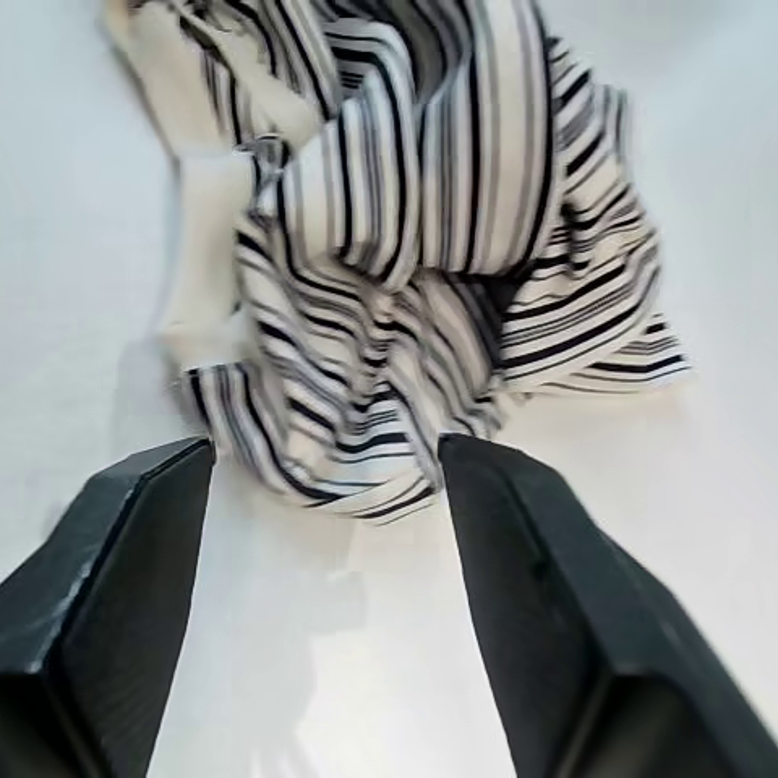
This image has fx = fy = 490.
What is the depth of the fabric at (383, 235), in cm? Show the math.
True size ≈ 15.6 cm
Endpoints: (178, 272), (635, 192)
Apparent size = √((635 − 178)² + (272 − 192)²) = 464 px
Distance = focal length × true size ÷ apparent size = 490 × 15.6 ÷ 464 = 16.5 cm
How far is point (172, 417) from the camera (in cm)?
15.6
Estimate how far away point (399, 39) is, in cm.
14.9
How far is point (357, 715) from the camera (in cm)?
14.1
